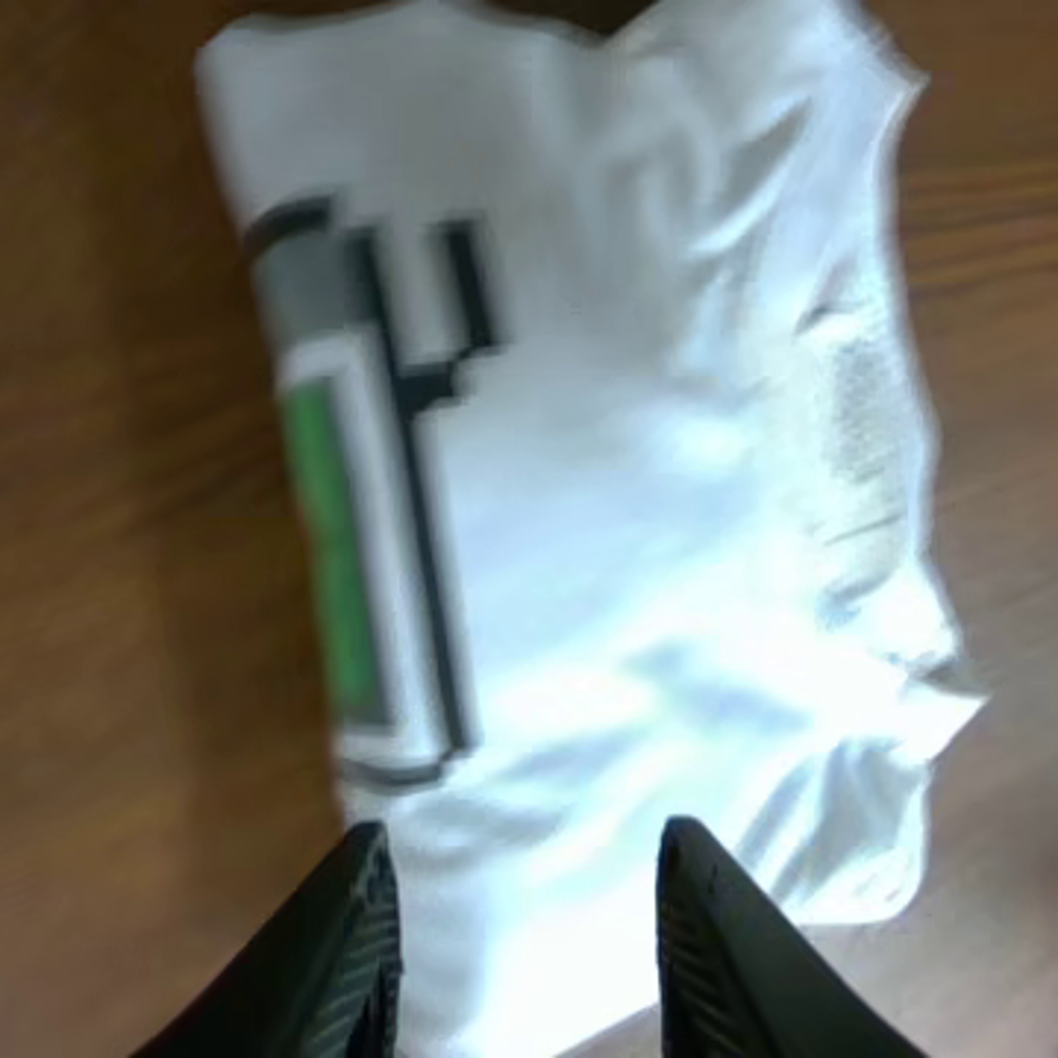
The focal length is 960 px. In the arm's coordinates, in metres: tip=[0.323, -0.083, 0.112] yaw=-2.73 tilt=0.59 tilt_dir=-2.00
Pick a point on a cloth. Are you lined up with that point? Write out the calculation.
Cloth: at (568, 216)
Going straight down, the gripper lands at: (269, 644)
Gap right in the image ~ 0.062 m
Gap up in the image ~ 0.095 m
Image right, in the arm's axes = (cos(yaw), sin(yaw)) = (cos(-2.73), sin(-2.73)) = (-0.916, -0.400)
Image up, in the arm's axes = (-sin(yaw), cos(yaw)) = (0.400, -0.916)
Move = gap right * image right + gap up * image up = 0.062 * (-0.916, -0.400) + 0.095 * (0.400, -0.916) = (-0.019, -0.112) m
Target = tip + move = (0.323, -0.083) + (-0.019, -0.112) = (0.304, -0.195) m
Distance to move = sqrt((-0.019)**2 + (-0.112)**2) = 0.114 m
Lined up (within 0.02 m)? 0.114 >= 0.02, so no
